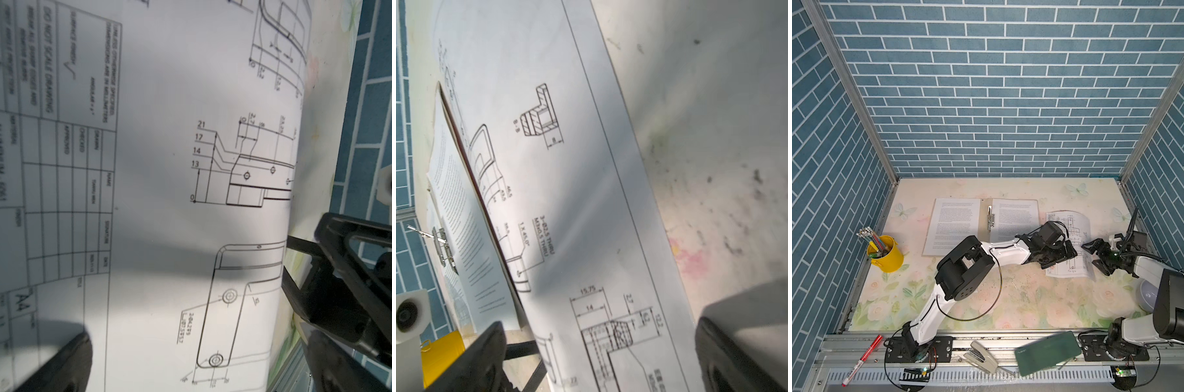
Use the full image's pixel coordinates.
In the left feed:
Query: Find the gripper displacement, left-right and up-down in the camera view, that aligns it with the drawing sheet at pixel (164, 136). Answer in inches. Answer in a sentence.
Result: Correction is 0.5 in to the left and 2.9 in up.
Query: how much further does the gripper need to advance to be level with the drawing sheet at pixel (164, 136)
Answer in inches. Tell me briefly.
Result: Around 1.4 in to go.
